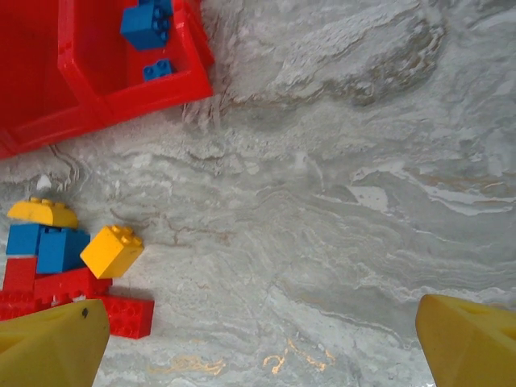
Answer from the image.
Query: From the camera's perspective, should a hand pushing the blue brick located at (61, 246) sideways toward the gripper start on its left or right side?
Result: left
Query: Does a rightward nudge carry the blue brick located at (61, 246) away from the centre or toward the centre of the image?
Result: toward the centre
